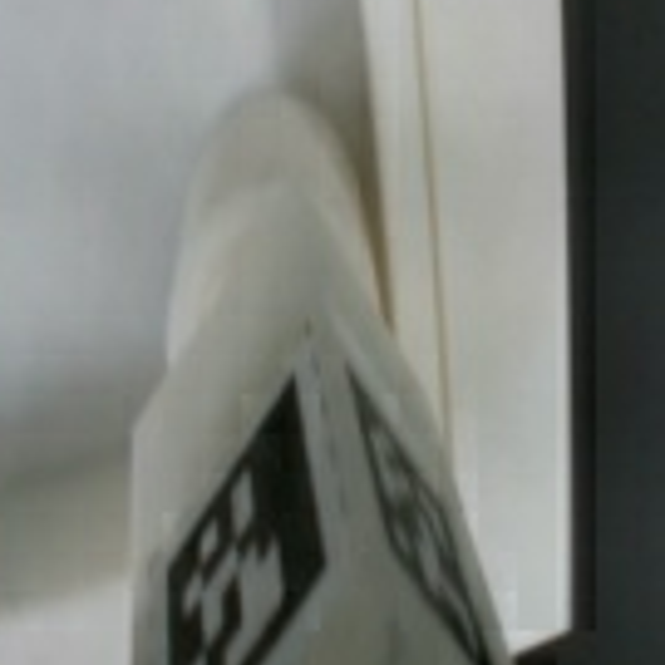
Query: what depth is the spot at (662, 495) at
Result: 6.7 inches.
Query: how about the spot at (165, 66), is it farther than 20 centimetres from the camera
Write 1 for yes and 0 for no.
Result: 0
